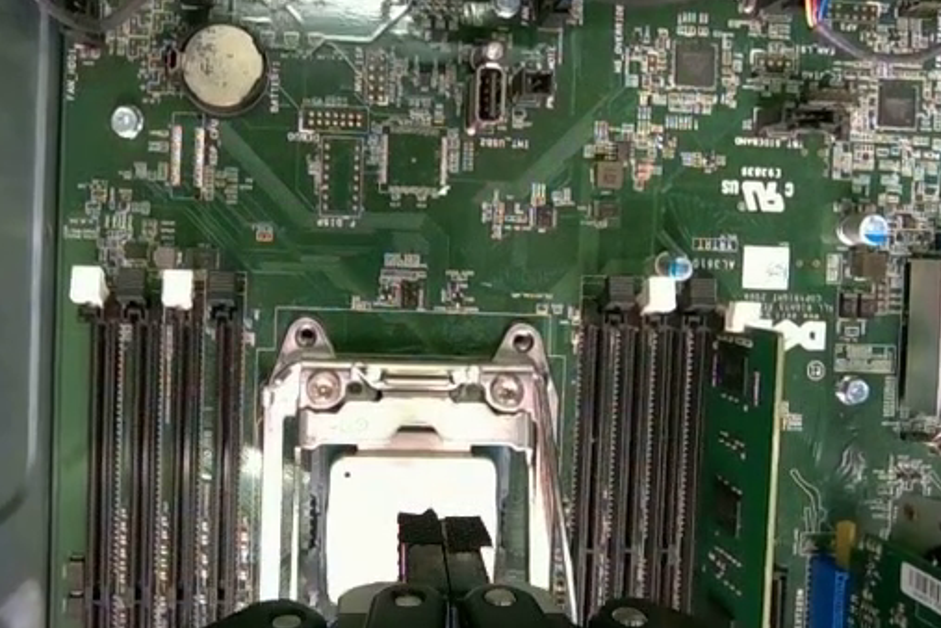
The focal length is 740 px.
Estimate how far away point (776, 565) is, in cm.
19.7
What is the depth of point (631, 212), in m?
0.194
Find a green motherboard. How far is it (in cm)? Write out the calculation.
Position in the image: (654, 136)
Opposite edges: (58, 322), (902, 322)
Apparent size = 902 − 58 = 844 px
Real size ≈ 22.4 cm
Depth = focal length × real size ÷ apparent size = 740 × 22.4 ÷ 844 = 19.6 cm
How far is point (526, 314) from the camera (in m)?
0.192
